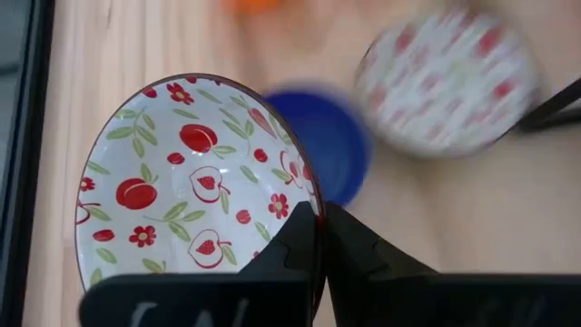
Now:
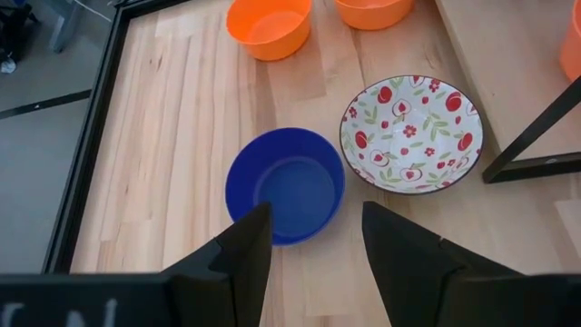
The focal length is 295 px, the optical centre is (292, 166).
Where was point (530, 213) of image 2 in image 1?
[567, 162]
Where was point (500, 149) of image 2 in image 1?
[546, 91]
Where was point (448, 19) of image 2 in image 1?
out of view
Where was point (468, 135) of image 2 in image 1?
[507, 78]
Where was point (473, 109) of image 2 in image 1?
[513, 46]
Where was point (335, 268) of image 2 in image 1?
hidden
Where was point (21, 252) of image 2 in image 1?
out of view
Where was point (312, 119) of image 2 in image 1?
[312, 74]
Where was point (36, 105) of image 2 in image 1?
out of view
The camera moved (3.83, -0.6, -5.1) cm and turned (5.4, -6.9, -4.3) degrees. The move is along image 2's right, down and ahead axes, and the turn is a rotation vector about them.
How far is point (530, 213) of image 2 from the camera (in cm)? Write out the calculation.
Match in image 1: (567, 162)
Lens distortion: small
With the camera's turn undone = (567, 162) rotated by (-5.4, 6.9, 4.3) degrees = (643, 216)
Parallax in x = 643 − 530 = 113 px
Pixels from centre = 643 − 292 = 351 px
Depth = (focal length × move right − pixels from centre × move ahead) / parallax = (295 × 3.83 − 351 × (-5.1)) / 113 = (1129.85 − (-1790.1)) / 113 = 2919.95 / 113 = 25.8 cm
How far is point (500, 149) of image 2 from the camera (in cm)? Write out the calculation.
Match in image 1: (546, 91)
Lens distortion: small
With the camera's turn undone = (546, 91) rotated by (-5.4, 6.9, 4.3) degrees = (614, 135)
Parallax in x = 614 − 500 = 114 px
Pixels from centre = 614 − 292 = 322 px
Depth = (focal length × move right − pixels from centre × move ahead) / parallax = (295 × 3.83 − 322 × (-5.1)) / 114 = (1129.85 − (-1642.2)) / 114 = 2772.05 / 114 = 24.3 cm
